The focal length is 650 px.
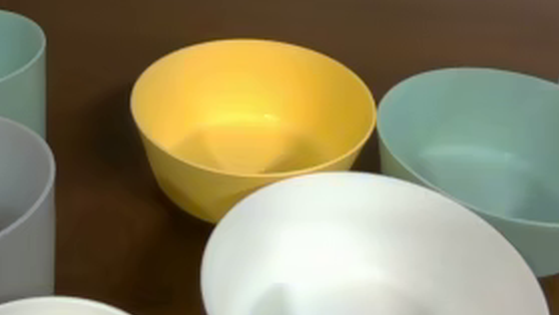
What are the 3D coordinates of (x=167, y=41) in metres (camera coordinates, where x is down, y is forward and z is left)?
(-0.083, 0.461, 0.081)

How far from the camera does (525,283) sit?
0.240 metres

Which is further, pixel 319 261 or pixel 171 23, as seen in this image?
pixel 171 23

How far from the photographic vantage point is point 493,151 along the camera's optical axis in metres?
0.374

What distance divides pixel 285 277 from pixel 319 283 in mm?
16

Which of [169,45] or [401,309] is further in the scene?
[169,45]

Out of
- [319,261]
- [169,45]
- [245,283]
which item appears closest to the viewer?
[245,283]

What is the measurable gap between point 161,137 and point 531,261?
0.185 meters

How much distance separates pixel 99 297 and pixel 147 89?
0.109 m

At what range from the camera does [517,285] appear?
0.243 metres

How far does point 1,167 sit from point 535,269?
0.752 ft

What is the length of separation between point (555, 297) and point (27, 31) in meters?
0.264

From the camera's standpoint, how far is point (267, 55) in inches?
14.45

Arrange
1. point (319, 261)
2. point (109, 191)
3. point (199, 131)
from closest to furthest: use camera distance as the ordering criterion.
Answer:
1. point (319, 261)
2. point (109, 191)
3. point (199, 131)

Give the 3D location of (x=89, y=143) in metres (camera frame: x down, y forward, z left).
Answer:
(-0.008, 0.362, 0.109)

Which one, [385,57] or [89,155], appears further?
[385,57]

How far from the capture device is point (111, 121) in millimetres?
381

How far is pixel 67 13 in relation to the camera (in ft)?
1.603

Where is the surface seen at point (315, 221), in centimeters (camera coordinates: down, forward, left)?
(2.7, 28.0, -1.4)

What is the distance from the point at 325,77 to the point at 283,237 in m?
0.111

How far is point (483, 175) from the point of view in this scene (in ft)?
1.202

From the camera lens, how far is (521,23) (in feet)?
1.715

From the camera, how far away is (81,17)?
484 mm
